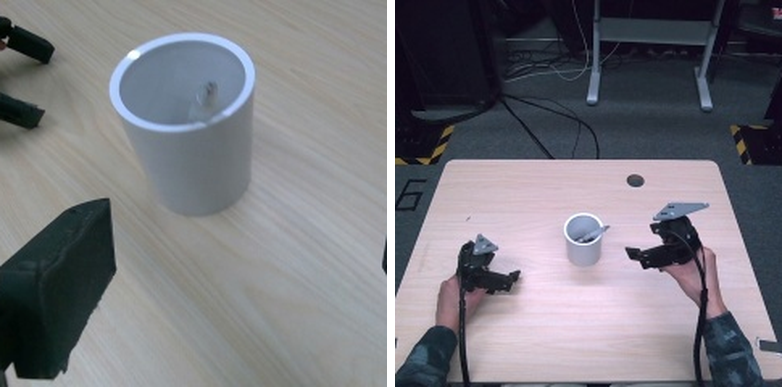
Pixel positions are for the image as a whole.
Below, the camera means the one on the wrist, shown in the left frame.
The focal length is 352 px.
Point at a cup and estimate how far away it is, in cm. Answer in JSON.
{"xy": [189, 132], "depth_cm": 18.5}
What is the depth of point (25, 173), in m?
0.296
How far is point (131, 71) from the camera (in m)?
0.219
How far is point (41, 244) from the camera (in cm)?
7.3
